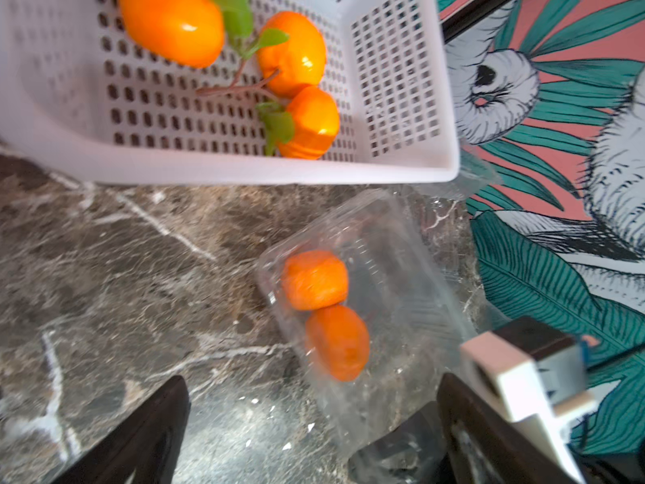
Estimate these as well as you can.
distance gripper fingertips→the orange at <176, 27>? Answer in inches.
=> 8 in
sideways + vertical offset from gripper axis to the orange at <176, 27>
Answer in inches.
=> 3 in left, then 5 in up
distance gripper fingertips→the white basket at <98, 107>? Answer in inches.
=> 8 in
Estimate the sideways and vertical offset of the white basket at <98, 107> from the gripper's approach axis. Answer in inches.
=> 6 in left, then 3 in up
